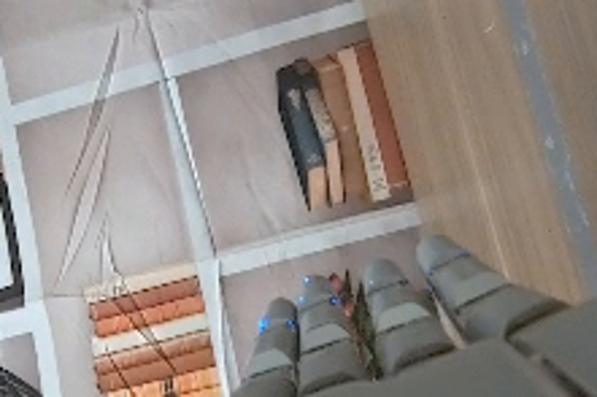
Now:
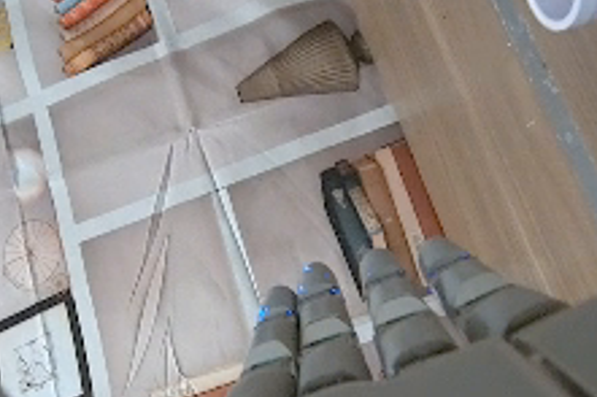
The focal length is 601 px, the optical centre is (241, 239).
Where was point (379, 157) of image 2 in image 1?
[341, 59]
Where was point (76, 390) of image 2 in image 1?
[7, 279]
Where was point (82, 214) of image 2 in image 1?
[19, 94]
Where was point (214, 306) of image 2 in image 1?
[155, 205]
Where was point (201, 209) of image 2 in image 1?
[147, 99]
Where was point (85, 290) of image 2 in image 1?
[19, 176]
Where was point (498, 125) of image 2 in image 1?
[458, 29]
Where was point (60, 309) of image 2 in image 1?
out of view
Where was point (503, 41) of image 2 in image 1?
out of view
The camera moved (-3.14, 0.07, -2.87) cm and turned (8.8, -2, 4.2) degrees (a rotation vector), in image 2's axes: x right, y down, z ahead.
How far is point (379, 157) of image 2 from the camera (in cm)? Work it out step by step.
In image 1: (341, 59)
Lens distortion: small, but non-square pixels can throw off triangulation
Depth ≈ 56.6 cm
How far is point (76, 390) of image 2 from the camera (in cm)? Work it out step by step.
In image 1: (7, 279)
Lens distortion: small, but non-square pixels can throw off triangulation
Depth ≈ 55.8 cm
